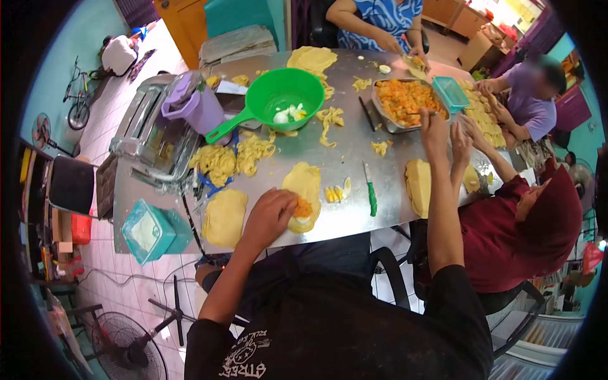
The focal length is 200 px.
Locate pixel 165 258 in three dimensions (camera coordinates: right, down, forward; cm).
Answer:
(-101.8, 45.8, 100.9)

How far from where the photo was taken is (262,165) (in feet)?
1.637

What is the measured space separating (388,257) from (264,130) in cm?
50.5

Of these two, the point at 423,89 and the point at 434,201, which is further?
the point at 423,89

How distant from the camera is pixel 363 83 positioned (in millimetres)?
577

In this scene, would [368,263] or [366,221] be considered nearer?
[366,221]

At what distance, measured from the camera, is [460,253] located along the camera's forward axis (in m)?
0.284

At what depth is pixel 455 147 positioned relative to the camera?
44.9 centimetres

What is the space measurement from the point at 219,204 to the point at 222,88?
386 mm

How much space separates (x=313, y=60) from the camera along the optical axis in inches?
22.56

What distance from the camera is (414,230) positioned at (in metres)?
0.684

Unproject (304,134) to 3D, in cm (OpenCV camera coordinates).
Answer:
(-2.2, -16.1, 52.4)

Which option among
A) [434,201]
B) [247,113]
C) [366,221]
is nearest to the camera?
[434,201]

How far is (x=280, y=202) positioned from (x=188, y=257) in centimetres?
110.6

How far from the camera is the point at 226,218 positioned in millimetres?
455

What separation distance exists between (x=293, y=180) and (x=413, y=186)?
0.332m

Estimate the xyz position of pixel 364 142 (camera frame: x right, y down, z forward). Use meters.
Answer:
(0.148, -0.141, 0.533)

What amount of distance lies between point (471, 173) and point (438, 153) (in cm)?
34.4

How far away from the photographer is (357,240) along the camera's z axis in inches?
24.71

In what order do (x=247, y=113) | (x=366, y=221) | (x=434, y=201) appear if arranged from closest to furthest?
(x=434, y=201)
(x=247, y=113)
(x=366, y=221)

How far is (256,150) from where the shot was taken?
488 mm

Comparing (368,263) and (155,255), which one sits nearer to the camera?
(155,255)

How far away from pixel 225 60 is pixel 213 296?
0.966 metres
